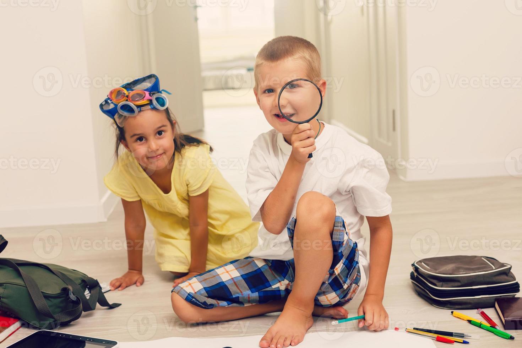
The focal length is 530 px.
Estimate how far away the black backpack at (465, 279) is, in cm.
138.6
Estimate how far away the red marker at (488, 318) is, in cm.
129.8
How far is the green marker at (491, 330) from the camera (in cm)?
123.1
